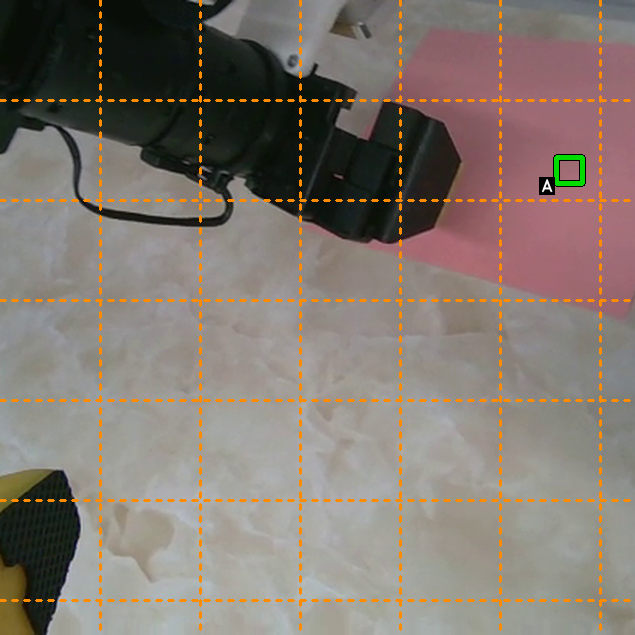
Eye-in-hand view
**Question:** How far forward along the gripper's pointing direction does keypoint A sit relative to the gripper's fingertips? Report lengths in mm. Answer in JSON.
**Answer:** {"answer_mm": 278}

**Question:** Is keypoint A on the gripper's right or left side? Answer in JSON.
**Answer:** {"answer": "right"}

